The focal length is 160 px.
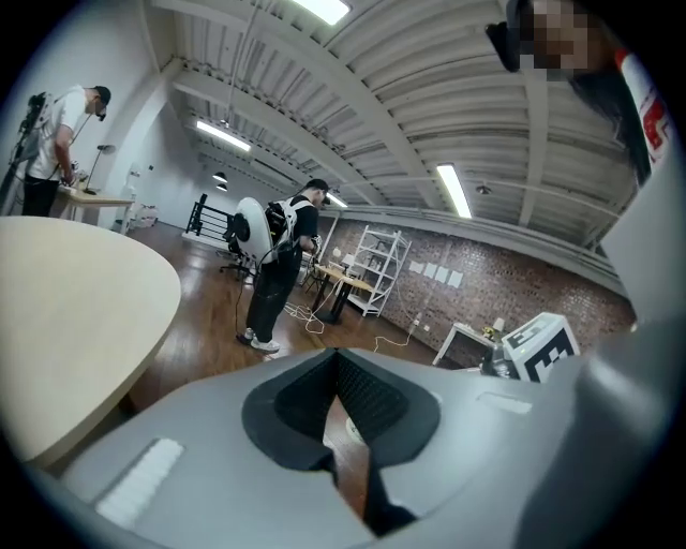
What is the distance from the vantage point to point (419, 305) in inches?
112.69

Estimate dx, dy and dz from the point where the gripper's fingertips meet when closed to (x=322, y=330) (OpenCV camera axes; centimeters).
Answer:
(-21.9, 69.9, 187.9)

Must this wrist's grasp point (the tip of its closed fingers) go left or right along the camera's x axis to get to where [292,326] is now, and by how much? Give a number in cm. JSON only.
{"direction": "left", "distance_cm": 55.3}

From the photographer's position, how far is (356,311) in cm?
324.6

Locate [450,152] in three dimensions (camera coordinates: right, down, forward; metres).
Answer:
(1.446, -1.544, 1.544)

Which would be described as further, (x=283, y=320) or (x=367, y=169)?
(x=367, y=169)

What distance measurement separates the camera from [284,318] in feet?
6.229

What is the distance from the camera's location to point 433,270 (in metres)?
2.811

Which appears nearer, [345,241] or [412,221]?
[412,221]

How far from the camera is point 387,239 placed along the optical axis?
10.981 ft

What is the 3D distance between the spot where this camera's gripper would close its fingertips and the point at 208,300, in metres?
1.979

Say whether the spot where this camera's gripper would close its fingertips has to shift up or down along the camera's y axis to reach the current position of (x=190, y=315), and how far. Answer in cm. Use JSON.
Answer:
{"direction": "down", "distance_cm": 33.9}

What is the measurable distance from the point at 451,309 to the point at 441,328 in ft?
1.275

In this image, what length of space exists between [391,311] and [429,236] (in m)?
1.746

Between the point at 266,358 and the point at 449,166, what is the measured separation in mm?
2414

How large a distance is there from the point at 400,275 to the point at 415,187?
180.1 centimetres

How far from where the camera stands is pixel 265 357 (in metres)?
1.157

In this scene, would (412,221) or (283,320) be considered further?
(412,221)

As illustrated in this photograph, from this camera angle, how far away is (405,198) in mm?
3289

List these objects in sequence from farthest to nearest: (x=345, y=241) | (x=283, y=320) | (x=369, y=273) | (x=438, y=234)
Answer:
(x=345, y=241), (x=369, y=273), (x=438, y=234), (x=283, y=320)

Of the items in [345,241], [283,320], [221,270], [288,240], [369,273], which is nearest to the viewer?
[288,240]

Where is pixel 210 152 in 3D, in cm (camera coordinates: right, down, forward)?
(-353.9, -331.3, 312.6)

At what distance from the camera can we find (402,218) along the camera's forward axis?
3425mm

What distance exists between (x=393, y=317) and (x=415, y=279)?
909 mm

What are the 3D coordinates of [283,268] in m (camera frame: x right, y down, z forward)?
(-0.382, -0.025, 1.084)

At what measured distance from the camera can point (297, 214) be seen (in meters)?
1.018

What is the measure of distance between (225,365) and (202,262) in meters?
2.228
